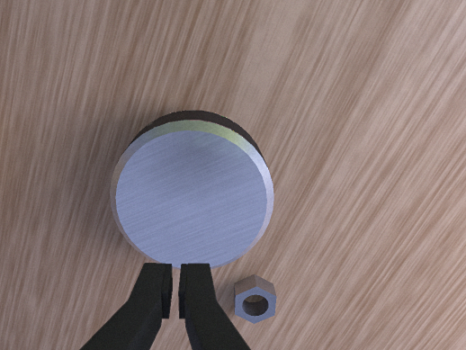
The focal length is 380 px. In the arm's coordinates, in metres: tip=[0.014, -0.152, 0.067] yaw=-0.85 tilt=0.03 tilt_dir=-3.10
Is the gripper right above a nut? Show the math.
Nut: at (255, 308)
Where the gripper would land: (185, 211)
Gap right in the picture ≈ 0.042 m
Gap up in the picture ≈ -0.085 m
Picture right, in the arm's axes = (cos(yaw), sin(yaw)) = (cos(-0.85), sin(-0.85)) = (0.660, -0.751)
Picture up, in the arm's axes = (-sin(yaw), cos(yaw)) = (0.751, 0.660)
Move = gap right × picture right + gap up × picture up = 0.042 × (0.660, -0.751) + (-0.085) × (0.751, 0.660) = (-0.036, -0.088) m
New position = tip + move = (0.014, -0.152) + (-0.036, -0.088) = (-0.022, -0.240) m
Distance to move = √((-0.036)² + (-0.088)²) = 0.095 m
Lined up (within 0.02 m)? 0.095 ≥ 0.02, so no
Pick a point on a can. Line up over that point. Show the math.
Can: at (192, 190)
Where the gripper would land: (185, 211)
Gap right in the picture ≈ 0.004 m
Gap up in the picture ≈ 0.012 m
Picture right, in the arm's axes = (cos(yaw), sin(yaw)) = (cos(-0.85), sin(-0.85)) = (0.660, -0.751)
Picture up, in the arm's axes = (-sin(yaw), cos(yaw)) = (0.751, 0.660)
Move = gap right × picture right + gap up × picture up = 0.004 × (0.660, -0.751) + 0.012 × (0.751, 0.660) = (0.012, 0.005) m
New position = tip + move = (0.014, -0.152) + (0.012, 0.005) = (0.026, -0.147) m
Distance to move = √(0.012² + 0.005²) = 0.013 m
Lined up already (within 0.02 m)? 0.013 < 0.02, so yes
